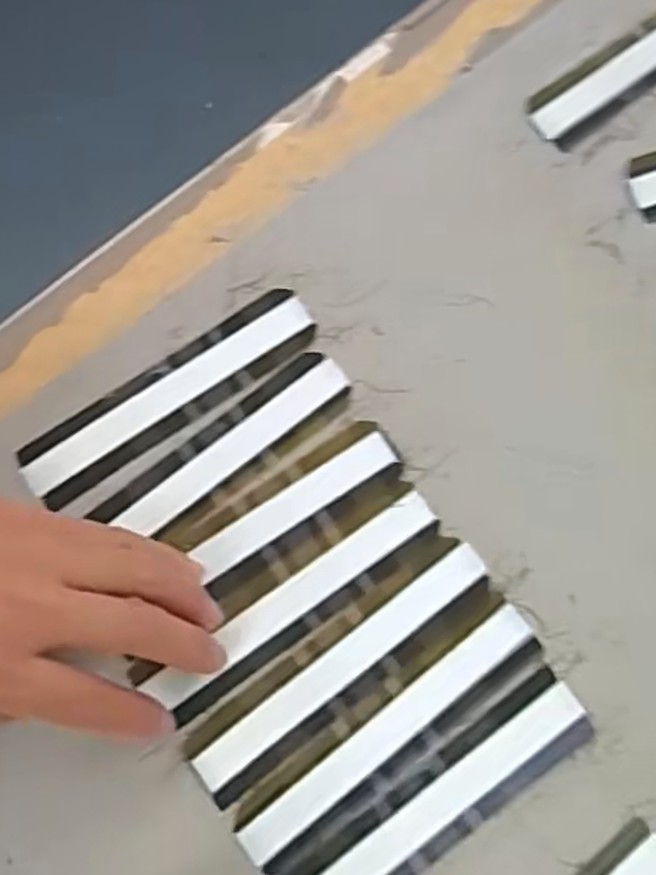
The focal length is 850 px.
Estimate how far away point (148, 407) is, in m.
0.37
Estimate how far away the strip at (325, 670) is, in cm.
34.9
